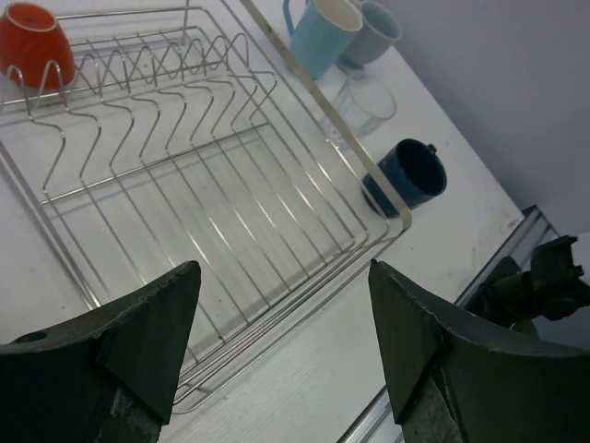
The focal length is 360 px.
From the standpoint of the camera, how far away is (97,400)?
7.6cm

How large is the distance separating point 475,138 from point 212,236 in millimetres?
640

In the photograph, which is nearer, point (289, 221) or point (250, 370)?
point (250, 370)

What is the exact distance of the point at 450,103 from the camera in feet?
2.57

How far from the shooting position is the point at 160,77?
1.490ft

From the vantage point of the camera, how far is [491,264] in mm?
606

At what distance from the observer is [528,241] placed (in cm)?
68.6

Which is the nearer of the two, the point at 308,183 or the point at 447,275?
the point at 308,183

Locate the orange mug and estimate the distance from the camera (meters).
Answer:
(35, 41), 0.319 meters

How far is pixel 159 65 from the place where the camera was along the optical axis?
1.428 feet

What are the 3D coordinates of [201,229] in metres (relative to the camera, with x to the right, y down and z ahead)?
(-0.109, 0.006, 0.396)

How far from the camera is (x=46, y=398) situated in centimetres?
6.0

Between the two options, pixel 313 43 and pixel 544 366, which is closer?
pixel 544 366

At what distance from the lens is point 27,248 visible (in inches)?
12.40

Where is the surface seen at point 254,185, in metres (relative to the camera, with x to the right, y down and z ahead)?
(-0.058, -0.048, 0.451)

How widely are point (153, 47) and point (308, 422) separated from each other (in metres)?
0.49

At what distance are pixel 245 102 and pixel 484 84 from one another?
1.747ft

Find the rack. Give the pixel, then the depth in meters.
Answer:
(184, 175), 0.413 meters

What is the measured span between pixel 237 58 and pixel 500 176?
0.60 meters
